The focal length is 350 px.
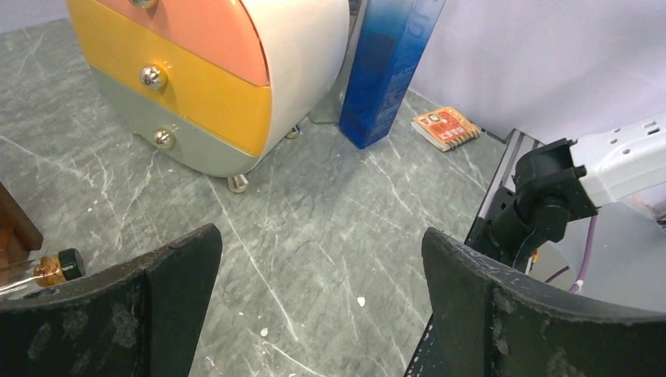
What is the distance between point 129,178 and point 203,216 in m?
0.100

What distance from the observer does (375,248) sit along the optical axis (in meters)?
0.420

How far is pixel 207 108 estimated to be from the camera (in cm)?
32.3

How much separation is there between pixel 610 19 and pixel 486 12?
17.5 cm

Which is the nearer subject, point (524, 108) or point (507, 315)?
point (507, 315)

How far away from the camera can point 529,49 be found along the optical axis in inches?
22.74

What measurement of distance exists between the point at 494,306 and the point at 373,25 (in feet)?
1.290

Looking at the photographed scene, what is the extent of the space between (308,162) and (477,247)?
0.252 metres

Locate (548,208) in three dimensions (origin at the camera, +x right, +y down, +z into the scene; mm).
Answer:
(225, 21, 358)

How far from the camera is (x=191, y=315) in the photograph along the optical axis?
0.388 ft

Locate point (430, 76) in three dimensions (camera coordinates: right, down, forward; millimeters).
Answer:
(196, -223, 693)

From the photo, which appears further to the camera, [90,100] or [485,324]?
[90,100]

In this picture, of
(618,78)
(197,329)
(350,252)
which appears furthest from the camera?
(618,78)

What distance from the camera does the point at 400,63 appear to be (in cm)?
42.1

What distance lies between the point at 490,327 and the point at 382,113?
0.420 meters

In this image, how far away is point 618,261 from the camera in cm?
50.3

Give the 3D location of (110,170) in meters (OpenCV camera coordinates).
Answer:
(-0.259, -0.020, 0.402)

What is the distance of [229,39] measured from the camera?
0.266 meters

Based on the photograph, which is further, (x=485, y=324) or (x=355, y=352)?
(x=355, y=352)

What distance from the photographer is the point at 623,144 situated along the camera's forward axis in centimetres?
32.7

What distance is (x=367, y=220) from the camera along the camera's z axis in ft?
1.458

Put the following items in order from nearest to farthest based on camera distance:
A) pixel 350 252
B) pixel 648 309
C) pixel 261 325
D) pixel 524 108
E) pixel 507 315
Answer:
pixel 507 315, pixel 261 325, pixel 350 252, pixel 648 309, pixel 524 108

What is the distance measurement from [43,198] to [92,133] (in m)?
0.105
